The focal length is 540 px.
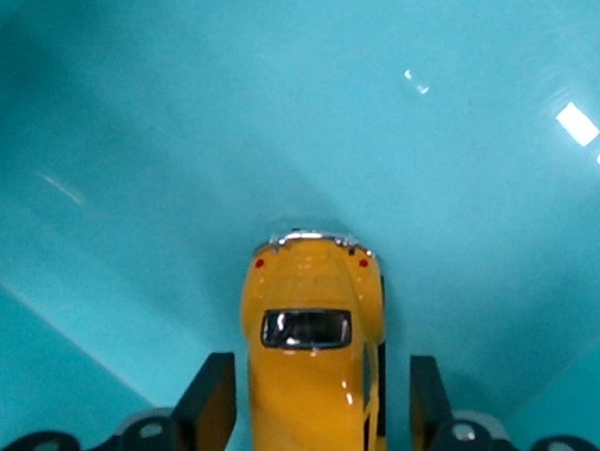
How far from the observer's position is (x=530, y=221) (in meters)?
0.170

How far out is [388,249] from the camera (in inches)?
7.02

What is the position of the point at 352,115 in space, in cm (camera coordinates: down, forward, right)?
(-3.5, 16.8, 1.7)

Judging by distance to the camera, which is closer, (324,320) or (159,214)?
(324,320)

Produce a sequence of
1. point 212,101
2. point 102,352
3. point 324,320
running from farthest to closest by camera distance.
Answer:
point 102,352, point 212,101, point 324,320

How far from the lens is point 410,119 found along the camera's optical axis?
0.546 ft

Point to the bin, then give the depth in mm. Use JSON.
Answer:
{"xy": [78, 18], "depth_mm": 173}

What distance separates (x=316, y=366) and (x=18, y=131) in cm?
12.4

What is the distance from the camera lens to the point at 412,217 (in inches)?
6.87

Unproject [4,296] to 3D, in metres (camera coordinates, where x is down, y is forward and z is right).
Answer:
(0.024, 0.198, -0.100)

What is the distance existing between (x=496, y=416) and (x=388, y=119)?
0.364ft

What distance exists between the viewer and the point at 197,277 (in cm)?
19.0

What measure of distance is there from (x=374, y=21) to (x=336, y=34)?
12 millimetres

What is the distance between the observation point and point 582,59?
0.154m

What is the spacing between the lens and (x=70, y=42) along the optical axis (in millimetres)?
175

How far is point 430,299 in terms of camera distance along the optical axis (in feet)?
0.594

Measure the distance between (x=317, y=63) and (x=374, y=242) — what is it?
6.1 centimetres

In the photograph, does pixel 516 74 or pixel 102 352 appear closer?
pixel 516 74
